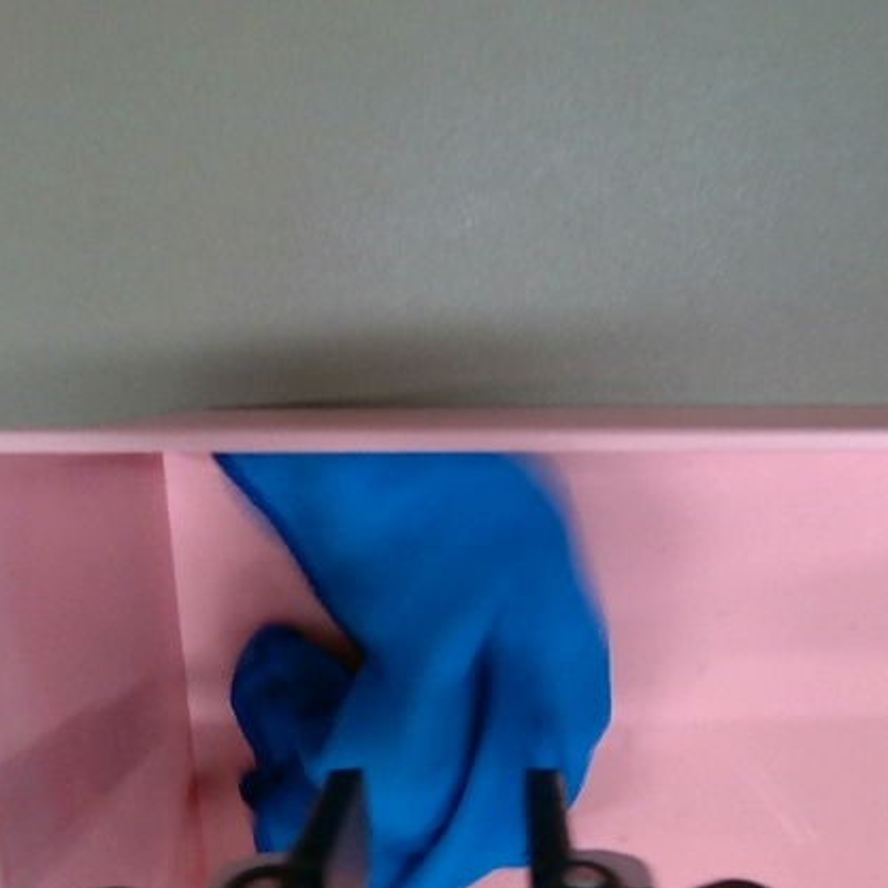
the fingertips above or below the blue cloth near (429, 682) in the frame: Below.
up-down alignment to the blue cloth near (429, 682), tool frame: Up by 1 cm.
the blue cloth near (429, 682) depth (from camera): 22 cm.
